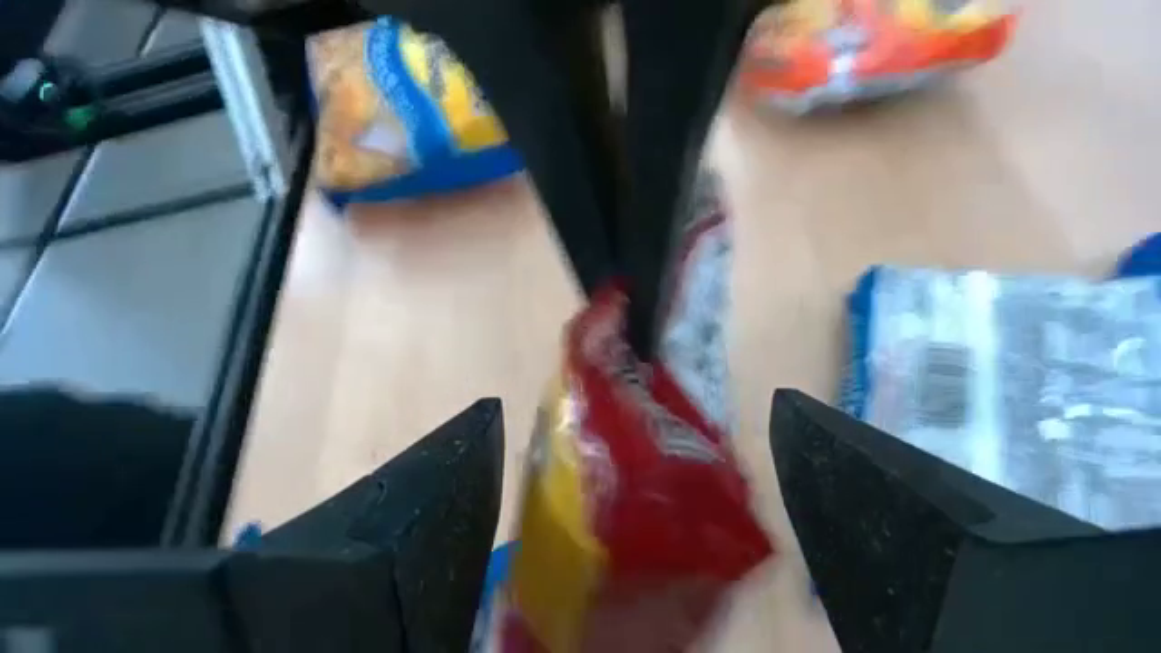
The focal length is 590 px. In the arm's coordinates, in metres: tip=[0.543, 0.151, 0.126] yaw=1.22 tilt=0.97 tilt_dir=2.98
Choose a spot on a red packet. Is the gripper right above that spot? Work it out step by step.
Red packet: at (624, 474)
Going straight down, the gripper lands at: (636, 426)
Offset right in the image: about 0.001 m
Offset up in the image: about -0.015 m
Image right, in the arm's axes = (cos(yaw), sin(yaw)) = (cos(1.22), sin(1.22)) = (0.344, 0.939)
Image up, in the arm's axes = (-sin(yaw), cos(yaw)) = (-0.939, 0.344)
Move = offset right * image right + offset up * image up = 0.001 * (0.344, 0.939) + (-0.015) * (-0.939, 0.344) = (0.014, -0.004) m
Goal = tip + move = (0.543, 0.151) + (0.014, -0.004) = (0.557, 0.147) m
Distance to move = sqrt(0.014^2 + (-0.004)^2) = 0.015 m
Lined up (within 0.02 m)? 0.015 < 0.02, so yes
